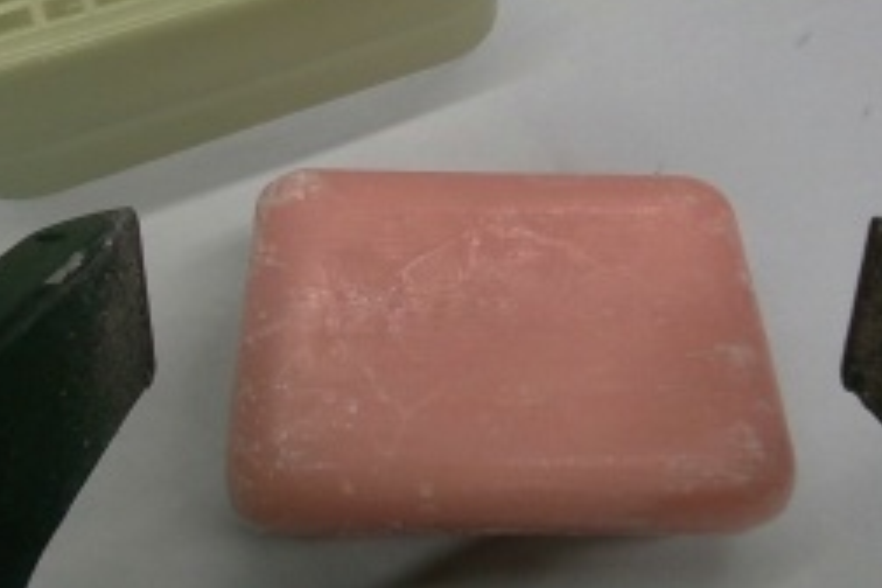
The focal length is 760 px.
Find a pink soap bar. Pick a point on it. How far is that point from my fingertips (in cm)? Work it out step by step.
Where the fingertips would meet: pixel (485, 250), depth ~ 11.4 cm
Pink soap bar: pixel (505, 379), depth ~ 10.1 cm
Ahead = object depth - fingertip depth = 10.1 - 11.4 = -1.3 cm
Right of the fingertips ~ 0.2 cm
Down from the fingertips ~ 1.6 cm
Distance = sqrt(ahead**2 + right**2 + down**2) = sqrt((-1.3)**2 + 0.2**2 + 1.6**2) = 2.1 cm
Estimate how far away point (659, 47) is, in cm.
17.3
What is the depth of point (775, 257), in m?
0.147
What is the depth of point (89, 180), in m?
0.149
